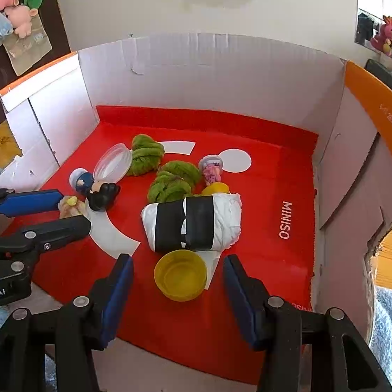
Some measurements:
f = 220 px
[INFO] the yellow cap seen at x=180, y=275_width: 31 millimetres
